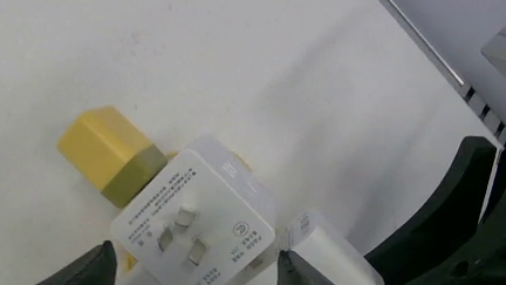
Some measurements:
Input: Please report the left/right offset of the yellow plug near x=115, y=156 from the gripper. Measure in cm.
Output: left 4.2
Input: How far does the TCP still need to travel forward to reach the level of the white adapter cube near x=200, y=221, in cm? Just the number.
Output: 5.0
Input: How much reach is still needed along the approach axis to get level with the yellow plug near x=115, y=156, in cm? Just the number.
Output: 7.4
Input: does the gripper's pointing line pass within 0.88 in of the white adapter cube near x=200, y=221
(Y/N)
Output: N
